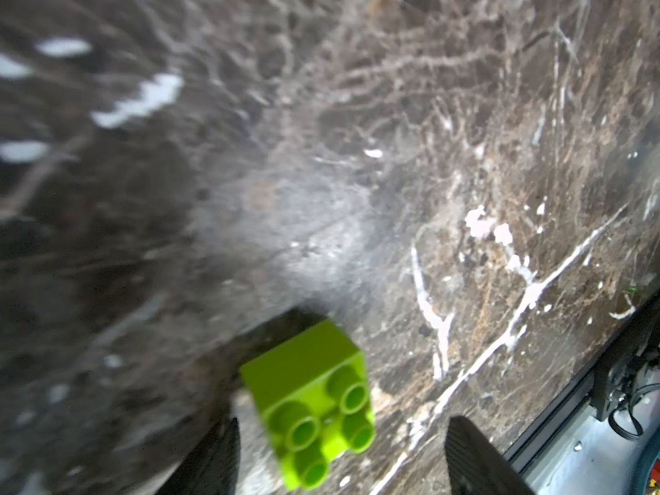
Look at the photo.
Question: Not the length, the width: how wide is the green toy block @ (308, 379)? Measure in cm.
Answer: ~2.9 cm

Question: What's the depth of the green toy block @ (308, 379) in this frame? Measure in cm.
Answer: ~8.8 cm

